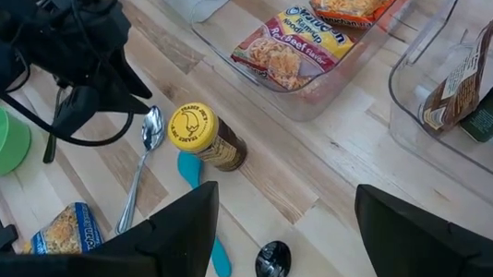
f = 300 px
If the items were numbered upward starting from the bottom of the picture, which of the blue spoon at (185, 169) or the handle at (127, 211) gets the larger number?

the blue spoon

If objects in the photo were listed from top to bottom, which of the handle at (127, 211) or the blue spoon at (185, 169) would come earlier?

the blue spoon

Moving the handle at (127, 211) away from the photo's centre by pulling: which side is the puller on, left or right?

left

Reading the camera's view from left to right, is the gripper reached before the handle at (127, 211)?

no

